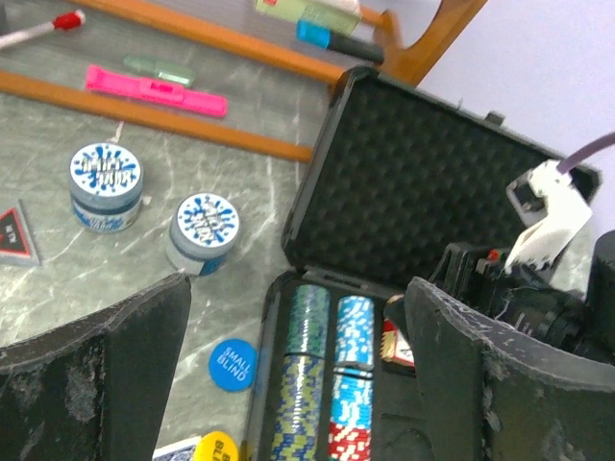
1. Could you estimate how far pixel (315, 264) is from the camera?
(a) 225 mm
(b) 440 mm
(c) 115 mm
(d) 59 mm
(b)
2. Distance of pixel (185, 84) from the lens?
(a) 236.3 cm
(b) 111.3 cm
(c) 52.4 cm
(c)
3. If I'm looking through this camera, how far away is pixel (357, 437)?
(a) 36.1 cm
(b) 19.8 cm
(a)
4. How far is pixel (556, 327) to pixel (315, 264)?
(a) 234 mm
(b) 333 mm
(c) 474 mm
(a)
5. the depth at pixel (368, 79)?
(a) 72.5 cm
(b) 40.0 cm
(b)
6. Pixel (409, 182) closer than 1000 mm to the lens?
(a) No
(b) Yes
(b)
